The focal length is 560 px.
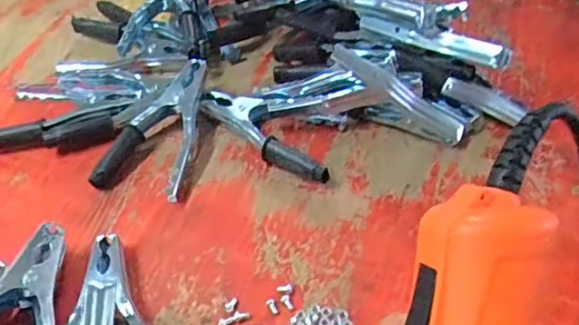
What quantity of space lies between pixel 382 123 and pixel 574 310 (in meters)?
0.222

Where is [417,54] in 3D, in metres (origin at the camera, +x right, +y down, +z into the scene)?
(0.120, -0.100, 0.518)

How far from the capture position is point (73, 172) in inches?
19.32

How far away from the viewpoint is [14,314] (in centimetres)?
41.4

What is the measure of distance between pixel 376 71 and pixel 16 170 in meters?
0.330

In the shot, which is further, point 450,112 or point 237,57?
point 237,57

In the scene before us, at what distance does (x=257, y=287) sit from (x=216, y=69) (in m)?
0.257

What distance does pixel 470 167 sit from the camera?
494mm

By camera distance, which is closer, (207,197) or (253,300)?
(253,300)

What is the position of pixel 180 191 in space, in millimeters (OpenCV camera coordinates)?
(-93, 24, 474)

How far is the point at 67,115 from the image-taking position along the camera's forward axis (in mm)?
515

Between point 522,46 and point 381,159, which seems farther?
point 522,46

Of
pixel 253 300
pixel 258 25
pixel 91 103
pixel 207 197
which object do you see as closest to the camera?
pixel 253 300

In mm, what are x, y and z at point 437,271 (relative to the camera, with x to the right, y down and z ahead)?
(49, 36, 182)

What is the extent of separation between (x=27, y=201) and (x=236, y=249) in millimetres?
190

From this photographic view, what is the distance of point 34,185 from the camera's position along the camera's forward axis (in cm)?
48.7

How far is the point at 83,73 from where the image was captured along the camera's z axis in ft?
1.774

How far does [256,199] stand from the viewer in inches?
18.57

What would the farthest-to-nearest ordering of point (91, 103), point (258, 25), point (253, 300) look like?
point (258, 25) → point (91, 103) → point (253, 300)

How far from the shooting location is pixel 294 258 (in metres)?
0.434

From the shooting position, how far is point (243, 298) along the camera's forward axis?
41.4 cm

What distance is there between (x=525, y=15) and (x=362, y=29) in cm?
21.2

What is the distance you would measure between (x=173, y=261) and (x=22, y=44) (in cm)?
34.3
